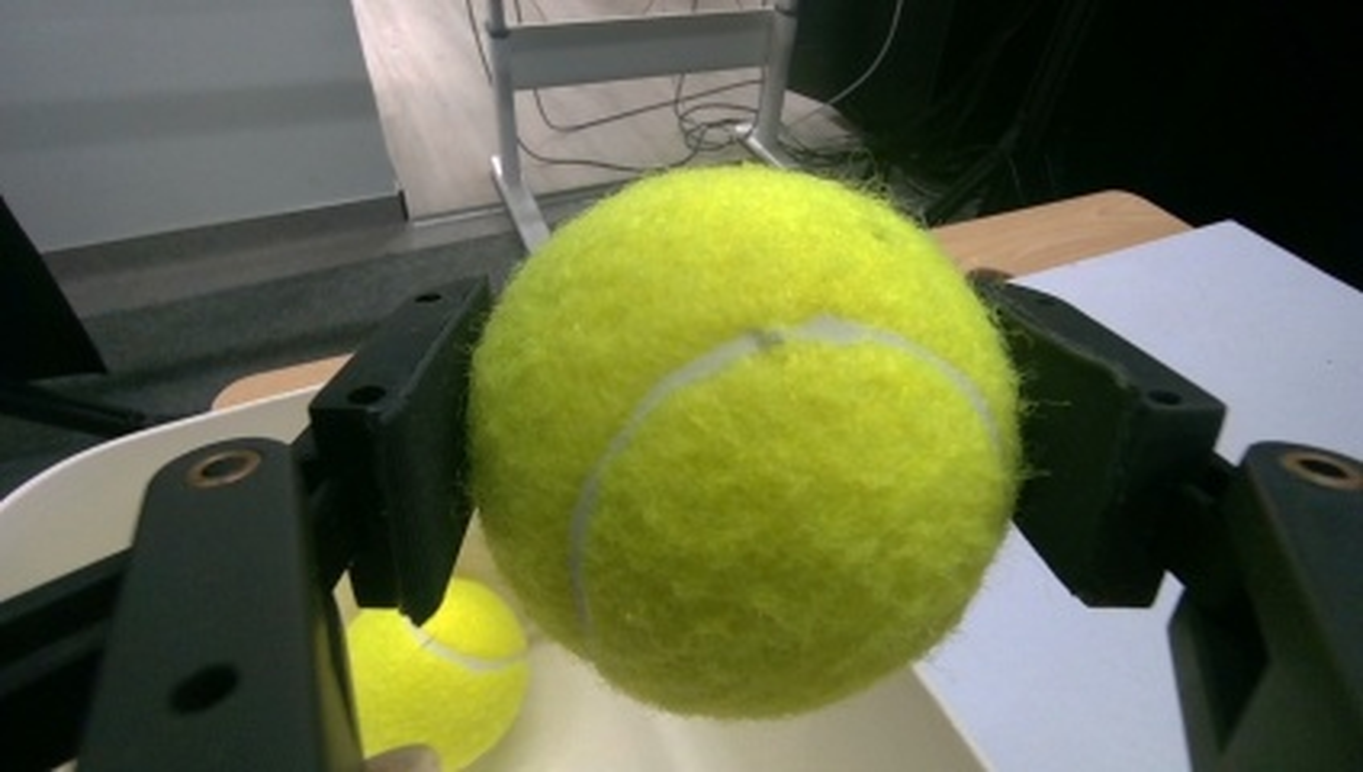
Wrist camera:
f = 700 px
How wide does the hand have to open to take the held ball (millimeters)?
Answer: 56 millimeters
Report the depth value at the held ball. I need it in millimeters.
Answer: 55 millimeters
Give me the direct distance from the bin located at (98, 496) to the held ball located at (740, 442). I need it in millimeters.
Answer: 202 millimeters
